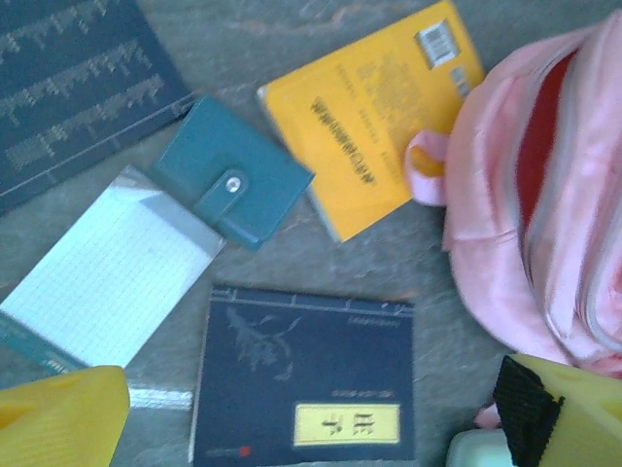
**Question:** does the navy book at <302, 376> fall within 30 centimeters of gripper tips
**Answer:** Yes

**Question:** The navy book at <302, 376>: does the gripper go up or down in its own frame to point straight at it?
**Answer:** down

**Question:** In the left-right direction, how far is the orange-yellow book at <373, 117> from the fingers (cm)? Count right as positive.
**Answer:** 5.3

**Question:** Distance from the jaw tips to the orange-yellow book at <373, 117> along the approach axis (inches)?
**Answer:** 10.8

